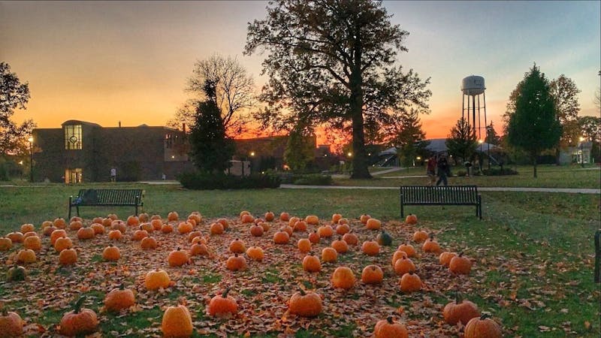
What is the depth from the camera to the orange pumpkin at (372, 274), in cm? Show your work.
Opposite edges: (361, 274), (383, 274)
True size parallel to the image plane ≈ 31.3 cm
Size in pixels = 383 − 361 = 22 px
Focal length ≈ 420 px
Depth = focal length × true size / size in pixels = 420 × 31.3 / 22 = 597.5 cm
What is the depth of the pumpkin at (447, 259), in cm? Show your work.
Opposite edges: (439, 255), (456, 255)
True size parallel to the image plane ≈ 26.6 cm
Size in pixels = 456 − 439 = 17 px
Depth = focal length × true size / size in pixels = 420 × 26.6 / 17 = 657.2 cm
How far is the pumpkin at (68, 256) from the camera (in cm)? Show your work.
Opposite edges: (58, 257), (77, 256)
True size parallel to the image plane ≈ 30.9 cm
Size in pixels = √((77 − 58)² + (257 − 256)²) = 19 px
Depth = focal length × true size / size in pixels = 420 × 30.9 / 19 = 683.1 cm
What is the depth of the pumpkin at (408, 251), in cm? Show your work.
Opposite edges: (399, 246), (415, 255)
True size parallel to the image plane ≈ 32.8 cm
Size in pixels = √((415 − 399)² + (255 − 246)²) = 18 px
Depth = focal length × true size / size in pixels = 420 × 32.8 / 18 = 765.3 cm
